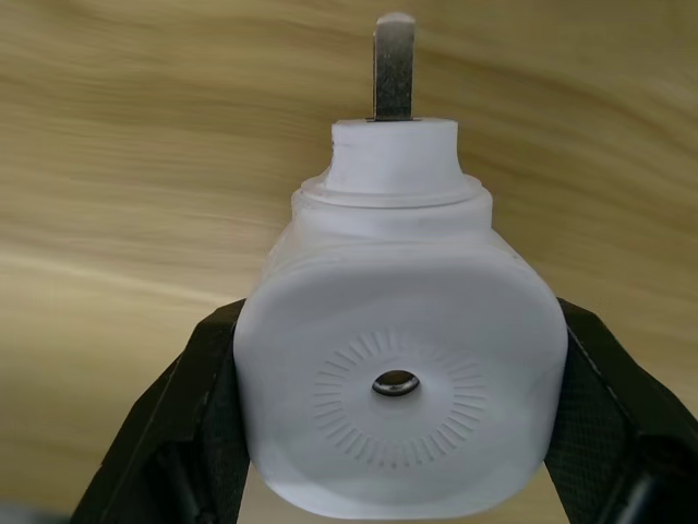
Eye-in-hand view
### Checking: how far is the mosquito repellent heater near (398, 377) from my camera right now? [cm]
7.7 cm

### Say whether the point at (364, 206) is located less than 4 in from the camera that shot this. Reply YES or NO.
YES

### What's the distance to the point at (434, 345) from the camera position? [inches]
2.7 in

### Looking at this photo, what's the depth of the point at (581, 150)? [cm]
9.9 cm

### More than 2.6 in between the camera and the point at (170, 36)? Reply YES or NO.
YES

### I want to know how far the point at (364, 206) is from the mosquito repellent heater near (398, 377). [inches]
1.2 in

